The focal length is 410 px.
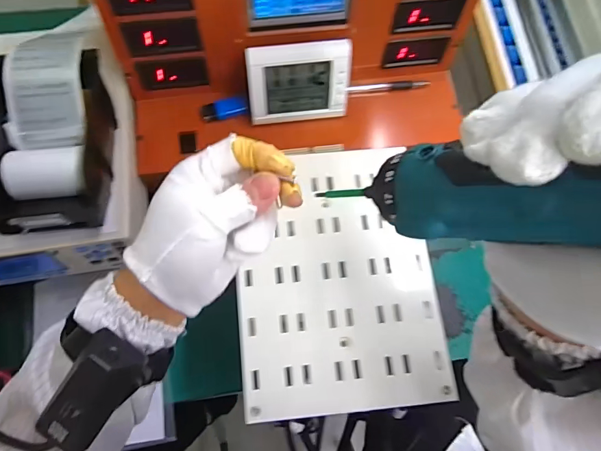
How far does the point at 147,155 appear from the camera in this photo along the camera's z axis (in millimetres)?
486

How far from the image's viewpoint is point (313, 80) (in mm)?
464

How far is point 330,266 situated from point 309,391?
107mm

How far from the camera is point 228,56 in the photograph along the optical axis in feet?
1.510

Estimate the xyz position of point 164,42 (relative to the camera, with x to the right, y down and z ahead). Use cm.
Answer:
(-14.8, -19.8, 43.9)

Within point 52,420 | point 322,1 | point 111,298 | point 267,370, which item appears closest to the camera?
point 52,420

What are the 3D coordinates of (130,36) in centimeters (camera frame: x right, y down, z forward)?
(-17.8, -19.7, 42.0)

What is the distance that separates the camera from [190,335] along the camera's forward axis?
1.613ft

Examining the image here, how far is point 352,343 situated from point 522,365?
167 millimetres

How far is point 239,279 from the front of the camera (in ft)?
1.201

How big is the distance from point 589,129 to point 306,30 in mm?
400

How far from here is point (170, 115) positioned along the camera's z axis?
48.5 cm

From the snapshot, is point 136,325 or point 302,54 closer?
point 136,325

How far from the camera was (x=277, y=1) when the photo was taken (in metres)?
0.420

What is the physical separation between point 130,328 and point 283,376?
0.144 metres

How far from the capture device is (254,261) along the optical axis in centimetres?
37.0

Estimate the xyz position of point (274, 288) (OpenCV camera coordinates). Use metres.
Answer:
(-0.023, 0.056, 0.366)

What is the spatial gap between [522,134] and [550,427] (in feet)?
0.572

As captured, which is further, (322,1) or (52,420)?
(322,1)

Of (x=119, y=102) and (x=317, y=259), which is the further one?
(x=119, y=102)

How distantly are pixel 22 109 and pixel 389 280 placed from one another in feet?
1.265

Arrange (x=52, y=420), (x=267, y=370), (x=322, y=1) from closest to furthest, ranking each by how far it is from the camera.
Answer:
1. (x=52, y=420)
2. (x=267, y=370)
3. (x=322, y=1)

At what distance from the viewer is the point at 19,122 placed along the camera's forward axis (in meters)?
0.392
